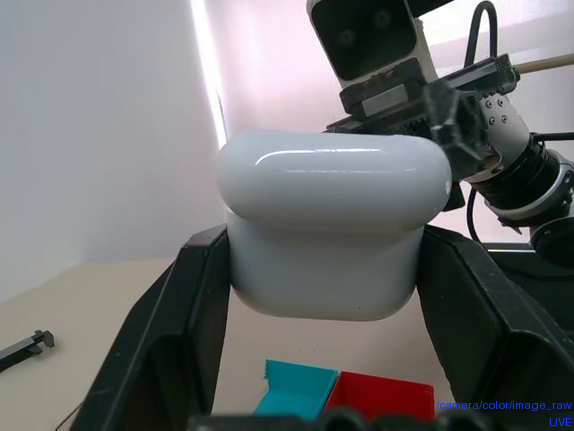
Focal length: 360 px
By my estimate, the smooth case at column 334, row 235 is 8.6cm from the camera.
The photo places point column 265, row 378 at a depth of 33.0cm.
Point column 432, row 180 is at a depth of 7.2cm.
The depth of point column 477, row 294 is 6.5cm.
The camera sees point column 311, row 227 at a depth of 8.1cm.
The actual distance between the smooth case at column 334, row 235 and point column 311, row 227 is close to 0.8cm.
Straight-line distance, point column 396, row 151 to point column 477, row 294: 3.2cm.
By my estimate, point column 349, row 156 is 7.4cm from the camera.
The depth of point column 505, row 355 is 6.0cm.
